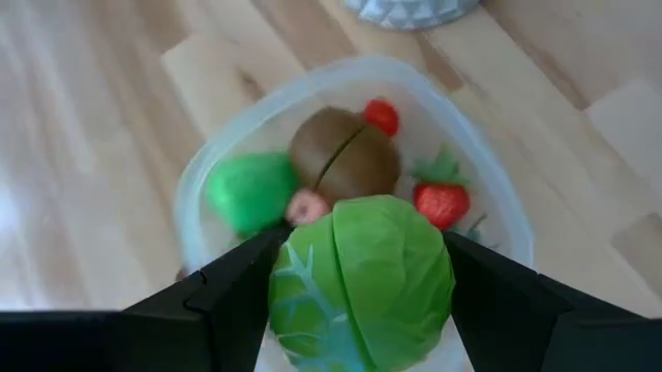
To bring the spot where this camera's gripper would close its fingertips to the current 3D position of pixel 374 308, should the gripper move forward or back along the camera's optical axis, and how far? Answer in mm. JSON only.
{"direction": "back", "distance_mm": 29}

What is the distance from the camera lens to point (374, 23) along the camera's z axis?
0.790 feet

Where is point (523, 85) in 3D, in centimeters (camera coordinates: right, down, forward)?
(12.3, -6.7, 21.5)

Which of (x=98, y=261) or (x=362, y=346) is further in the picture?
(x=98, y=261)

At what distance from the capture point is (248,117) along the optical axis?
9.62 inches

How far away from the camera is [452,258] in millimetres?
94

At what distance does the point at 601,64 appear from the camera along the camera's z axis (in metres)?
0.21

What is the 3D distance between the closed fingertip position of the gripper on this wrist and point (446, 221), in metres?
0.08

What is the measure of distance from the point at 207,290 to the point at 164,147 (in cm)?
21.8

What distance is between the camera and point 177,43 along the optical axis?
268mm

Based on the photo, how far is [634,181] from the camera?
0.634 ft

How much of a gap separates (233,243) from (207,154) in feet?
0.23

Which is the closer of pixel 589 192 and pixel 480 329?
pixel 480 329

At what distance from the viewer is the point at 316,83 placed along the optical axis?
240 mm

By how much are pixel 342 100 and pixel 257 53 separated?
0.260ft

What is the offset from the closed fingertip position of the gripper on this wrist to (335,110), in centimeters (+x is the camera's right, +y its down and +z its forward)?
(-0.9, -6.4, 8.0)

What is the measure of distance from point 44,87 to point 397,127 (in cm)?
29.9

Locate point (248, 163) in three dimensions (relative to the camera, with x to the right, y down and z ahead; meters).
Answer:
(-0.047, -0.014, 0.187)

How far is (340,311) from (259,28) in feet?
0.79

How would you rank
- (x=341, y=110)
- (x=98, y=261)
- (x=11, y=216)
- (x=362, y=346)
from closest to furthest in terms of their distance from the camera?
(x=362, y=346) → (x=341, y=110) → (x=98, y=261) → (x=11, y=216)

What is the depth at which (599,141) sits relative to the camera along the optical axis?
201mm

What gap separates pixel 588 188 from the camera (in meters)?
0.20

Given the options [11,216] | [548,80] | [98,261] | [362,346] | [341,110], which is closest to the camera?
[362,346]

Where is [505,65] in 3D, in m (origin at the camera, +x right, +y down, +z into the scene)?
(0.113, -0.082, 0.219)

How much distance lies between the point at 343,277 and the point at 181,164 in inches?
8.05

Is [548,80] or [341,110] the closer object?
[341,110]

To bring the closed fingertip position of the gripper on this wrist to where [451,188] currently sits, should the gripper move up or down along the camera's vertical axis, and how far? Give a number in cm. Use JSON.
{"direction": "up", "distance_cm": 1.9}
